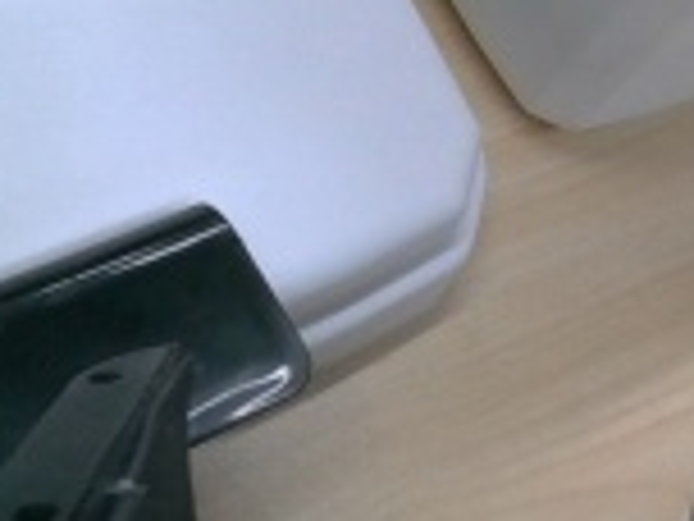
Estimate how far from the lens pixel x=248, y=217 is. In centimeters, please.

15.2

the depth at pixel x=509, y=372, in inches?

6.9

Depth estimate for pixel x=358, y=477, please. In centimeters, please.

16.1

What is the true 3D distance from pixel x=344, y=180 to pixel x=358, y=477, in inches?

1.9

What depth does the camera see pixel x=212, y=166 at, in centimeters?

15.4

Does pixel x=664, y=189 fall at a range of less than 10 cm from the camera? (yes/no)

No

